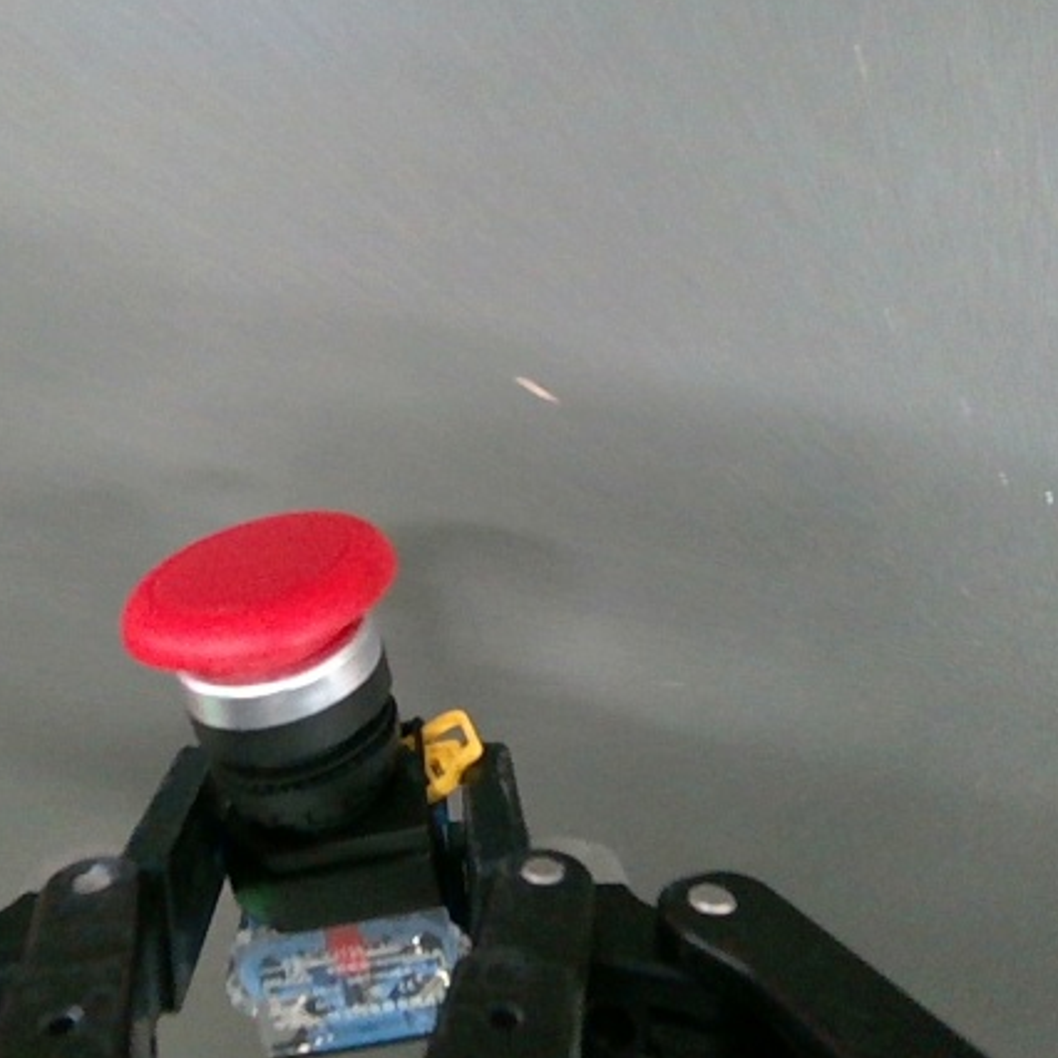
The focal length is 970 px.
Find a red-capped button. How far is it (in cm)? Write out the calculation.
Location: (244, 604)
Edge pixels: (126, 646), (395, 556)
Apparent size = sqrt((395 - 126)**2 + (646 - 556)**2) = 284 px
Physical size ~ 4.0 cm
Depth = focal length * physical size / apparent size = 970 * 4.0 / 284 = 13.7 cm
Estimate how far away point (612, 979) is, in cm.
10.6
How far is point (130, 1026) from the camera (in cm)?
8.6
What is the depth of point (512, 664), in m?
0.20
